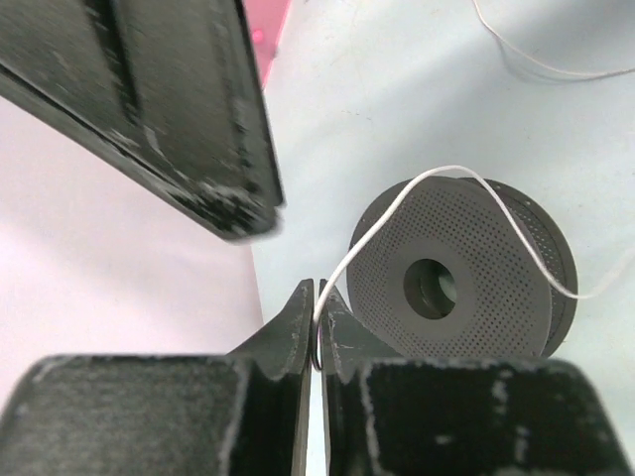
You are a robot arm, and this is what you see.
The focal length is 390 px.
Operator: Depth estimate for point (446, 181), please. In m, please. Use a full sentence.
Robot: In camera coordinates, point (446, 181) has a depth of 0.322 m.
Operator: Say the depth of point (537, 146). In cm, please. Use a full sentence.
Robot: From where the picture was taken, point (537, 146) is about 32.8 cm away.
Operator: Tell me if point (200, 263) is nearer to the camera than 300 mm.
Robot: Nope.
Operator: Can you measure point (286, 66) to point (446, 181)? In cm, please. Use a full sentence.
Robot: The segment joining point (286, 66) and point (446, 181) has a length of 35.9 cm.
